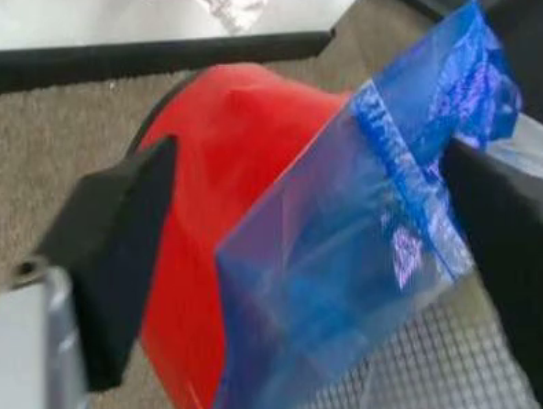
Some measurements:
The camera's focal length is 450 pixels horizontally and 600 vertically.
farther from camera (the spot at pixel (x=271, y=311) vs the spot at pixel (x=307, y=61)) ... spot at pixel (x=307, y=61)
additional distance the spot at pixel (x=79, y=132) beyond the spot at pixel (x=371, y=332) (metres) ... 0.353
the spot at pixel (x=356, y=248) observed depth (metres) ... 0.144
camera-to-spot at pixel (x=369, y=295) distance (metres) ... 0.143
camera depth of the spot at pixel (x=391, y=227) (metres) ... 0.138
